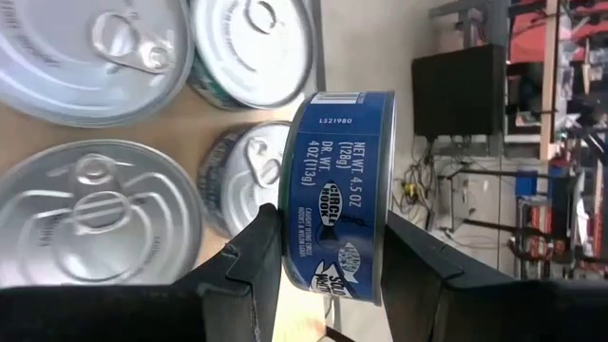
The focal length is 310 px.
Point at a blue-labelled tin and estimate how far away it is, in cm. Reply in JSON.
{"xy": [338, 194], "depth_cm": 9.3}
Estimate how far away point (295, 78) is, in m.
0.197
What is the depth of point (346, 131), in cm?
9.8
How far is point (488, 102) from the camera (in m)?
2.018
